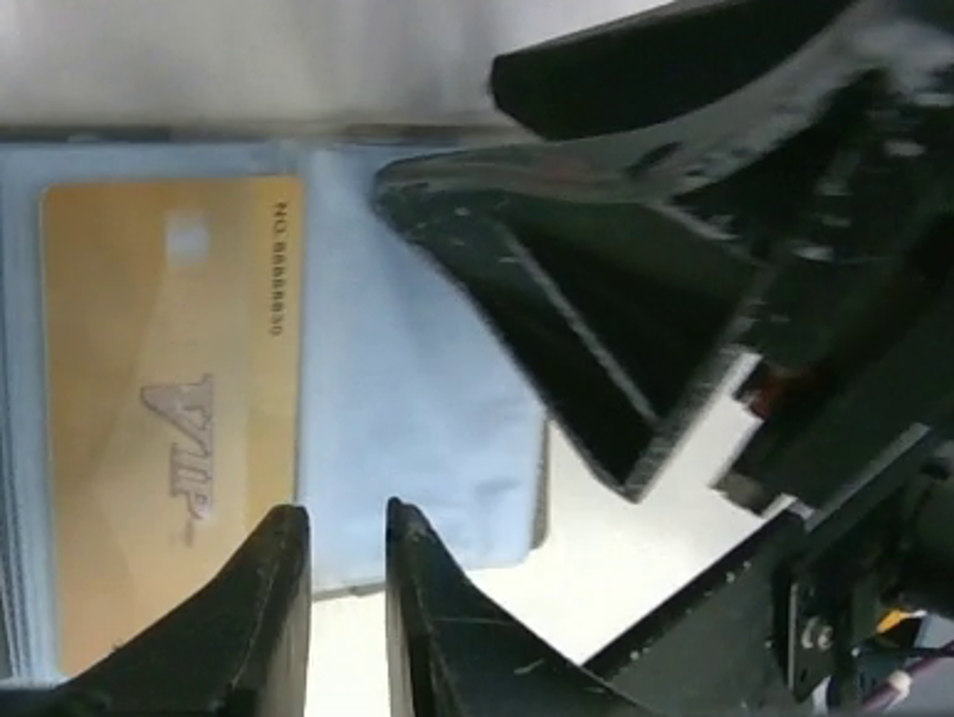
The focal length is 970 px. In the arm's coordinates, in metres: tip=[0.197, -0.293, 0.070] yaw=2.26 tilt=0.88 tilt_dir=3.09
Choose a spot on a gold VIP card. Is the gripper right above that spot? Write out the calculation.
Gold VIP card: pixel (169, 275)
Spot straight below the gripper: (197, 455)
Gap right in the image ≈ -0.005 m
Gap up in the image ≈ 0.035 m
Image right, in the arm's axes = (cos(yaw), sin(yaw)) = (cos(2.26), sin(2.26)) = (-0.636, 0.772)
Image up, in the arm's axes = (-sin(yaw), cos(yaw)) = (-0.772, -0.636)
Move = gap right * image right + gap up * image up = -0.005 * (-0.636, 0.772) + 0.035 * (-0.772, -0.636) = (-0.024, -0.026) m
Goal = tip + move = (0.197, -0.293) + (-0.024, -0.026) = (0.173, -0.319) m
Distance to move = sqrt((-0.024)^2 + (-0.026)^2) = 0.035 m
Lined up (within 0.02 m)? 0.035 >= 0.02, so no
